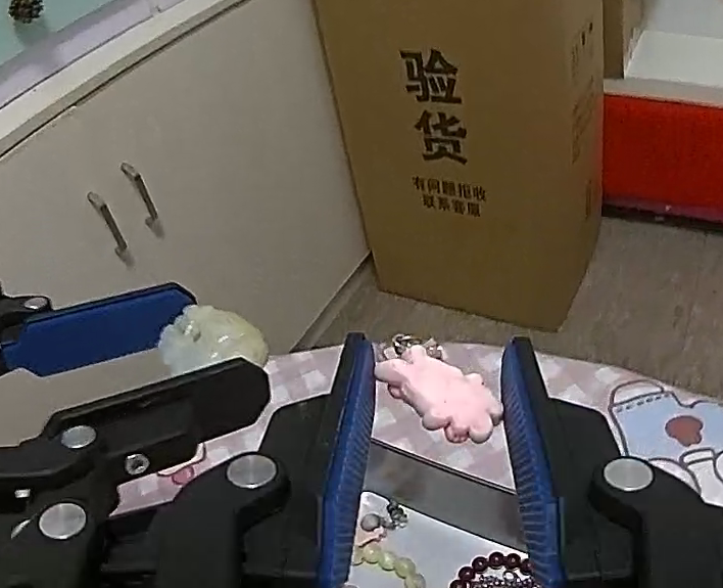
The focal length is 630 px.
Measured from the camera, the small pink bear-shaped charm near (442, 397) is 13.0 centimetres away.
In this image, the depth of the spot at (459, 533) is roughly 29.2 centimetres.
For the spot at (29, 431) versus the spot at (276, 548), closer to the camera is the spot at (276, 548).
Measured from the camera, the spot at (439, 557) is 28.5 centimetres away.
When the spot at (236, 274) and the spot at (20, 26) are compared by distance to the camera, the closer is the spot at (20, 26).
